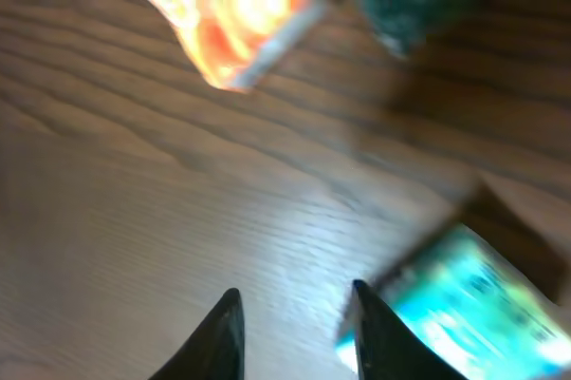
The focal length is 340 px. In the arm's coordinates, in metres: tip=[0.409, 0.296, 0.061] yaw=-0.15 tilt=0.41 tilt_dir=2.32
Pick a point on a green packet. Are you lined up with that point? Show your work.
Green packet: pixel (467, 304)
Spot straight below the gripper: (336, 239)
Offset right in the image ≈ 0.052 m
Offset up in the image ≈ -0.009 m
Image right, in the arm's axes = (cos(yaw), sin(yaw)) = (cos(-0.15), sin(-0.15)) = (0.989, -0.149)
Image up, in the arm's axes = (-sin(yaw), cos(yaw)) = (0.149, 0.989)
Move = offset right × image right + offset up × image up = 0.052 × (0.989, -0.149) + (-0.009) × (0.149, 0.989) = (0.050, -0.017) m
New position = tip + move = (0.409, 0.296) + (0.050, -0.017) = (0.459, 0.279) m
Length of the move = √(0.050² + (-0.017)²) = 0.053 m
Lined up (within 0.02 m)? 0.053 ≥ 0.02, so no
